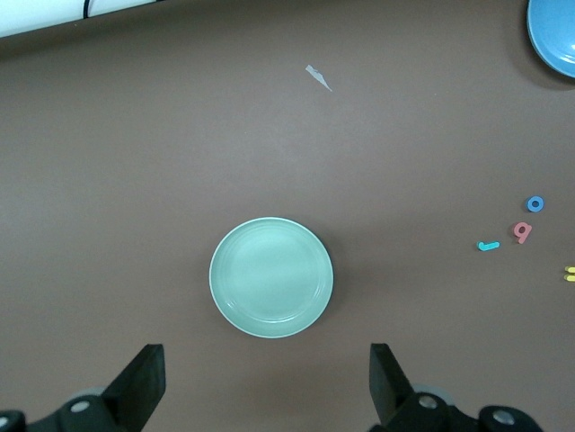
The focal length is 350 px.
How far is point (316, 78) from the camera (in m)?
0.543
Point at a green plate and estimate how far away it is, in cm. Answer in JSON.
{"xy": [270, 269], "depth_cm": 57.5}
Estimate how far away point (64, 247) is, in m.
0.587
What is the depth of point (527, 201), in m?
0.549
